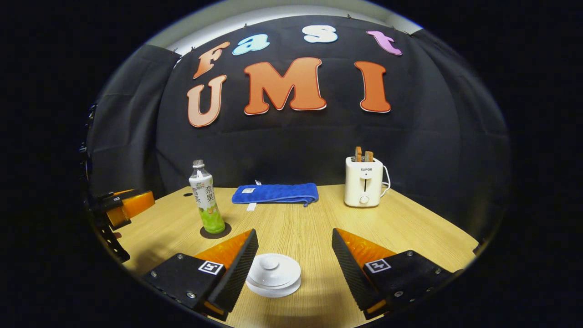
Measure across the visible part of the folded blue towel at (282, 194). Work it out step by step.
Physical span ≈ 34.6 cm
Edges: (231, 196), (318, 194)
Span in the image = √((318 - 231)² + (196 - 194)²) = 87 px
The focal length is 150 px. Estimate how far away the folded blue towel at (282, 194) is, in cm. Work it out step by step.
Distance from the camera = focal length · physical span / span in the image = 150 · 34.6 / 87 = 59.7 cm
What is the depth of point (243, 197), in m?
0.542
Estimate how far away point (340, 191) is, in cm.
61.0
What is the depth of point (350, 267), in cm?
7.7
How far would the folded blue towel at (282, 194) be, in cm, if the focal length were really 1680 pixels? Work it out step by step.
Distance from the camera = focal length · physical span / span in the image = 1680 · 34.6 / 87 = 668.1 cm
